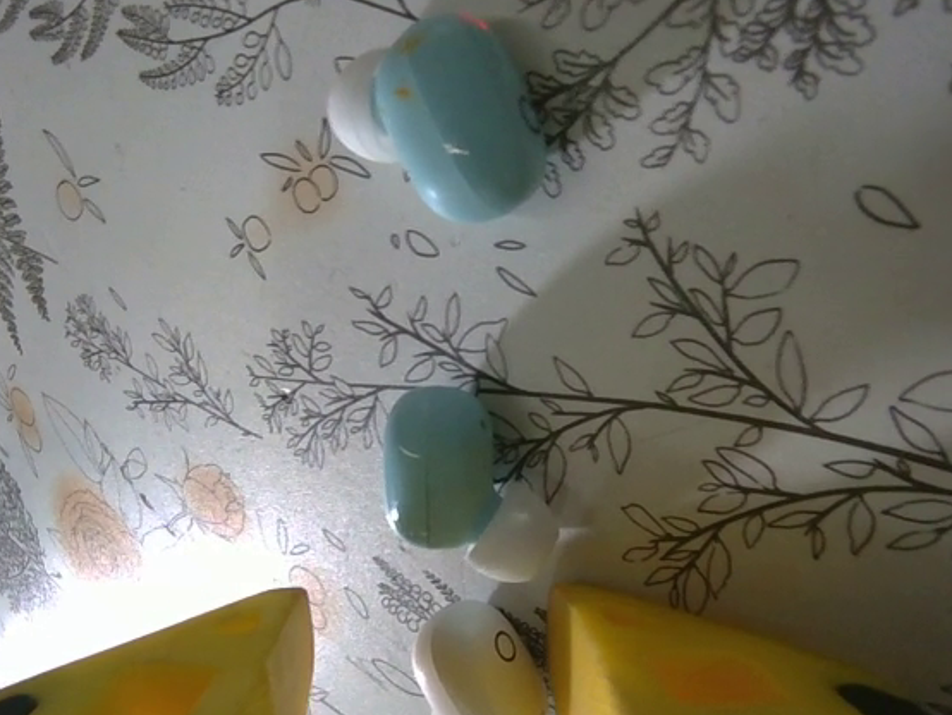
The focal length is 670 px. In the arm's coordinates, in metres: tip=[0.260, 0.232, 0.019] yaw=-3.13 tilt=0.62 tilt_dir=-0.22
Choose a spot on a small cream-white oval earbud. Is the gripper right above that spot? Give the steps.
Small cream-white oval earbud: pixel (476, 672)
Spot straight below the gripper: (437, 611)
Gap right in the picture ~ 0.008 m
Gap up in the picture ~ -0.006 m
Picture right, in the arm's axes = (cos(yaw), sin(yaw)) = (cos(-3.13), sin(-3.13)) = (-1.000, -0.012)
Picture up, in the arm's axes = (-sin(yaw), cos(yaw)) = (0.012, -1.000)
Move = gap right * picture right + gap up * picture up = 0.008 * (-1.000, -0.012) + (-0.006) * (0.012, -1.000) = (-0.008, 0.006) m
Goal = tip + move = (0.260, 0.232) + (-0.008, 0.006) = (0.252, 0.238) m
Distance to move = sqrt((-0.008)**2 + 0.006**2) = 0.010 m
Lined up (within 0.02 m)? 0.010 < 0.02, so yes
